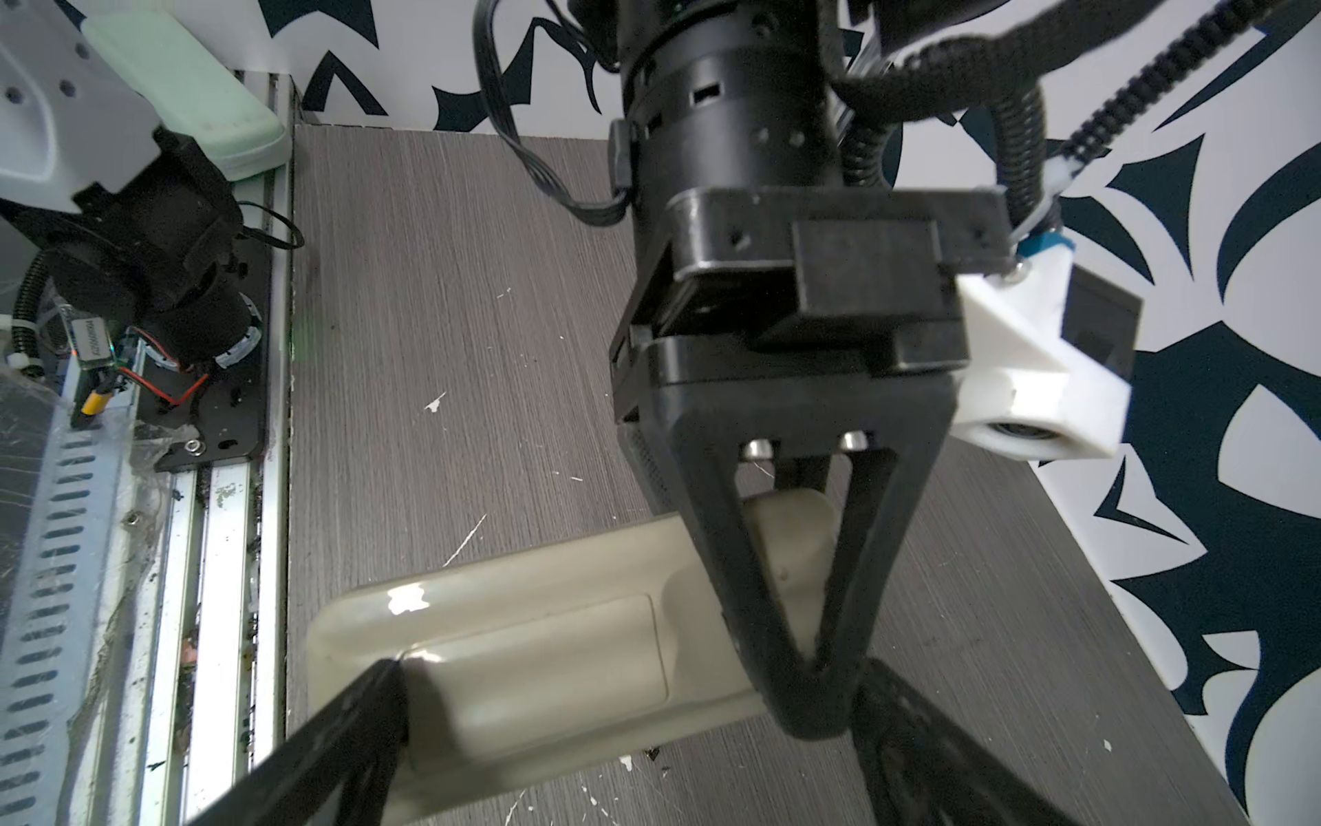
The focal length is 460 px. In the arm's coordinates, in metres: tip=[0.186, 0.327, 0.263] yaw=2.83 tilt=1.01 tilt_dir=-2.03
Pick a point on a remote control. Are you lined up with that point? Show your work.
Remote control: pixel (500, 644)
Spot straight below the gripper: (619, 683)
Gap right in the image ≈ -0.025 m
Gap up in the image ≈ 0.007 m
Image right, in the arm's axes = (cos(yaw), sin(yaw)) = (cos(2.83), sin(2.83)) = (-0.952, 0.307)
Image up, in the arm's axes = (-sin(yaw), cos(yaw)) = (-0.307, -0.952)
Move = gap right * image right + gap up * image up = -0.025 * (-0.952, 0.307) + 0.007 * (-0.307, -0.952) = (0.022, -0.014) m
Target = tip + move = (0.186, 0.327) + (0.022, -0.014) = (0.208, 0.313) m
Length of the move = sqrt(0.022^2 + (-0.014)^2) = 0.026 m
Lined up (within 0.02 m)? 0.026 >= 0.02, so no
